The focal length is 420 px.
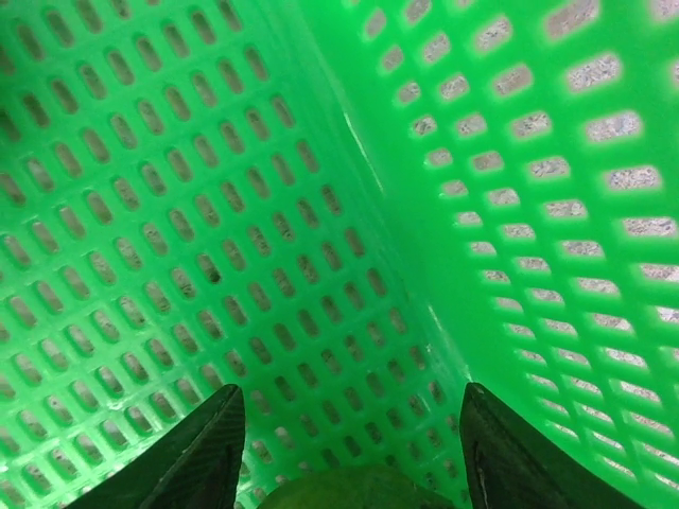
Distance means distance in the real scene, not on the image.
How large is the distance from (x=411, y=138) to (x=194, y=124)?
4.8 centimetres

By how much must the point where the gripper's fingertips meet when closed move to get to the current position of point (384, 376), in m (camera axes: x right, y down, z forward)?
(0.009, -0.003, 0.012)

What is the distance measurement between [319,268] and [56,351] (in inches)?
2.47

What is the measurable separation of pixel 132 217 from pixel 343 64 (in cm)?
5.8

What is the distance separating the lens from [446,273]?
98mm

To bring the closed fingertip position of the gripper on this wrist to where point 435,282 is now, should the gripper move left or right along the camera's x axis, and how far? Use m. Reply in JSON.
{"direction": "right", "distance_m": 0.020}

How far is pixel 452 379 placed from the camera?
11.0cm

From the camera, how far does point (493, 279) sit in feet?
0.295

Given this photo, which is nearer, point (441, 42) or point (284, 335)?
point (441, 42)

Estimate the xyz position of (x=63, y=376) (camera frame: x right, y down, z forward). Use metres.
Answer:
(-0.064, 0.028, 0.094)

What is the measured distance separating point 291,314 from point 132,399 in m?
0.042

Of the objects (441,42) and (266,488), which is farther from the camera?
(266,488)

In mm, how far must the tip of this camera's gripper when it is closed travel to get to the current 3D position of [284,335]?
23

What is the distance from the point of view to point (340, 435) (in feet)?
0.352

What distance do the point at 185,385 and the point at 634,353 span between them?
9.3cm

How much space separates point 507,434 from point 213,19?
0.331ft

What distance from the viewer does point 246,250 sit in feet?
0.319

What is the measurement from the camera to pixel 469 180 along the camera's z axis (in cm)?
8.0

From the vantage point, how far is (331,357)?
0.104m

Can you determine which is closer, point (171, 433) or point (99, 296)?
point (171, 433)

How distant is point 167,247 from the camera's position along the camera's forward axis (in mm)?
94

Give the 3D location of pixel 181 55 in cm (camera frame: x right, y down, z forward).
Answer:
(-3.5, -4.3, 9.0)

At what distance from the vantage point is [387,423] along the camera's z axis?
0.358ft

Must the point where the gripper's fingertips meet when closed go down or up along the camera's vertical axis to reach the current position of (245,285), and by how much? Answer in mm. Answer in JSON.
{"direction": "up", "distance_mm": 27}

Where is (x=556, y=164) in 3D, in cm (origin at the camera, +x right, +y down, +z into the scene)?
(3.1, -1.3, 6.1)
